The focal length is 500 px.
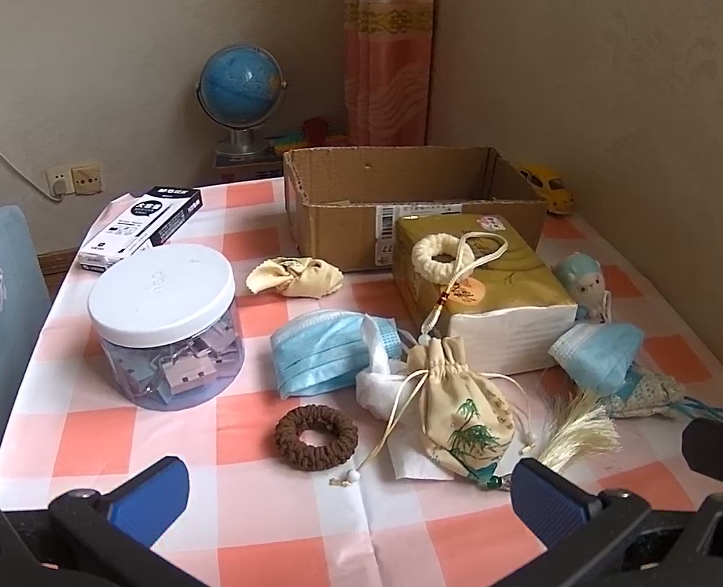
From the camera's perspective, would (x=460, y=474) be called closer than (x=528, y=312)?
Yes

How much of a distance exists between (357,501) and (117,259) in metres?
0.317

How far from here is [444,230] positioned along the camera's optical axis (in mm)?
376

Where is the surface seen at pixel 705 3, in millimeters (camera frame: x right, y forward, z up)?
(311, 309, 275)

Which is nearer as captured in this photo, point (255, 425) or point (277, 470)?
point (277, 470)

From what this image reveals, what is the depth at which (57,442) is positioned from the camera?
27.2 cm

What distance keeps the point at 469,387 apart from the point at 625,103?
0.396 m

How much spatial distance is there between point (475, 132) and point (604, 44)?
14.30 inches

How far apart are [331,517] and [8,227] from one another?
841 millimetres

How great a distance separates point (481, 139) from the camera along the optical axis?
0.809 metres

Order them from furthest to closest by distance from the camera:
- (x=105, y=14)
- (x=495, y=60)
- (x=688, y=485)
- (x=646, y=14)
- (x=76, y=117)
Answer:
(x=76, y=117), (x=105, y=14), (x=495, y=60), (x=646, y=14), (x=688, y=485)

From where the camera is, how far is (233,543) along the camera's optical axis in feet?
0.740

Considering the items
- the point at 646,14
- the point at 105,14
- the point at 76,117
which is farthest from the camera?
the point at 76,117

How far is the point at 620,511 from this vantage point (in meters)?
0.080

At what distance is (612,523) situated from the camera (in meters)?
0.076

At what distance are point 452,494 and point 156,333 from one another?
0.622 feet

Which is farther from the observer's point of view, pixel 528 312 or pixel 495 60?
pixel 495 60

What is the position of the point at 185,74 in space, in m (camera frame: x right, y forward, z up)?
(-0.469, 1.192, 0.606)

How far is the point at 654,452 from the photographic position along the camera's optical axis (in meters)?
0.274

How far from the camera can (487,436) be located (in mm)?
244

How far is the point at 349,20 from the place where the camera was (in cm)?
96.9

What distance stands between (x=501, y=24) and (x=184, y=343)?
68.2 cm

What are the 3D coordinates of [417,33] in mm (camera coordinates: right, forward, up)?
(114, 898, 529)
